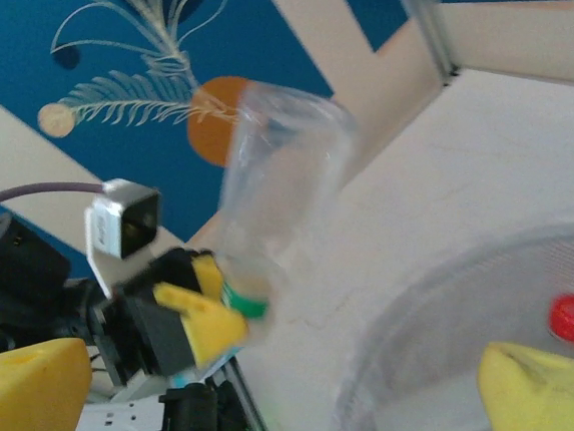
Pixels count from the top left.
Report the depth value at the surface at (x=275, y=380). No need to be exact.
Approximately 62 cm.
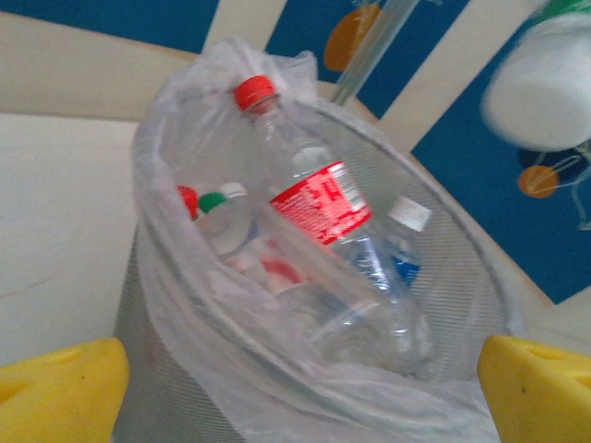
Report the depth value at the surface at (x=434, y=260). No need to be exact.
Approximately 31 cm.
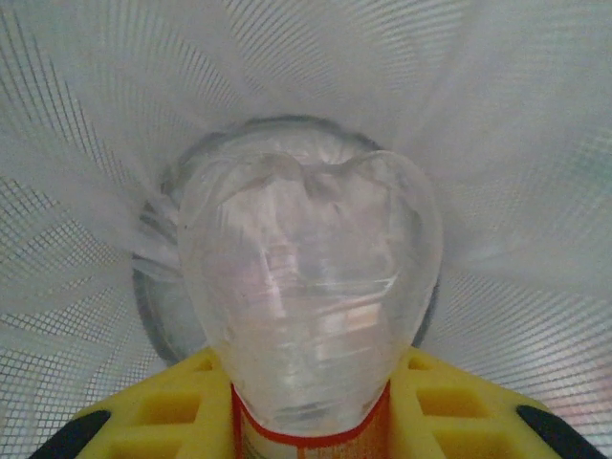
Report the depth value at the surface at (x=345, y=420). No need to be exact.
Approximately 6 cm.
